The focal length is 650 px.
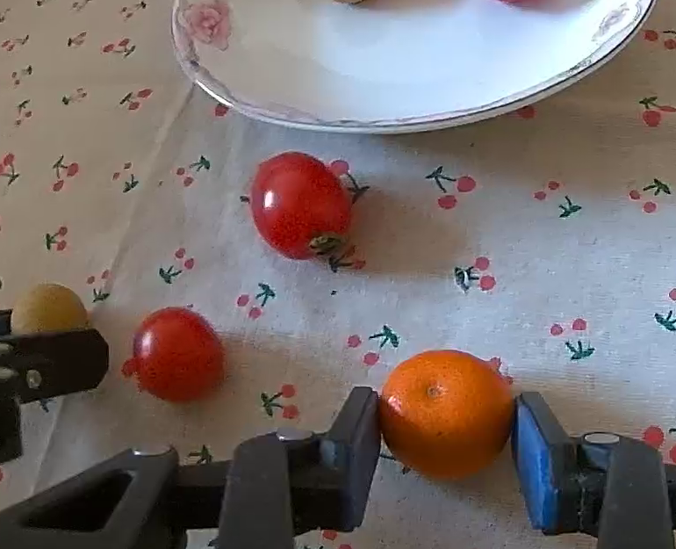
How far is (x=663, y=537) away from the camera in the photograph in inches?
2.53

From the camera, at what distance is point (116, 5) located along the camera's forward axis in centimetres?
30.7

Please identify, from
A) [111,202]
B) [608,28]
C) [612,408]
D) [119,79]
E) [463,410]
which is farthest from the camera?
[119,79]

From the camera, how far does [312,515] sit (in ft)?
0.316

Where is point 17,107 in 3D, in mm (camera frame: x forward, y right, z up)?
(285, -158, 78)

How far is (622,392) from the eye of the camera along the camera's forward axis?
16.6 centimetres

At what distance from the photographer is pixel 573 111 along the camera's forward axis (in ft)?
0.686

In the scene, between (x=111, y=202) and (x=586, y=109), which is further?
(x=111, y=202)

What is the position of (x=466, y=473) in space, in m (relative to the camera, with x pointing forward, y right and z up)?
(0.137, 0.027, -0.044)

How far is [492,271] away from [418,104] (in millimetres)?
67

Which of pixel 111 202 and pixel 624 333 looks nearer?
pixel 624 333

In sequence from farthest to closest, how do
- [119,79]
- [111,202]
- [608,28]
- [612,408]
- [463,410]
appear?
1. [119,79]
2. [111,202]
3. [608,28]
4. [612,408]
5. [463,410]

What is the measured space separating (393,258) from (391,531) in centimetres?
8.2

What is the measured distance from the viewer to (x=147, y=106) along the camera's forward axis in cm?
26.2

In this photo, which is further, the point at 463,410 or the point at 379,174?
the point at 379,174

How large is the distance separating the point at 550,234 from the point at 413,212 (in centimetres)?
4.4

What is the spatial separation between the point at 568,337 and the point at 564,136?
0.072m

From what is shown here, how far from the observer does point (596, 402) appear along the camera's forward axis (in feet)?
0.547

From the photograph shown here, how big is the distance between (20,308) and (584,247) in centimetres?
18.0

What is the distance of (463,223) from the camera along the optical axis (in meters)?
0.200

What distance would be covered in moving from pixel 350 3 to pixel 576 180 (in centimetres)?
11.9

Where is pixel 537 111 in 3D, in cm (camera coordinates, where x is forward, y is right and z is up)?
(21.3, 6.8, 5.6)

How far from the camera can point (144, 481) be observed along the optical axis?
3.33 inches
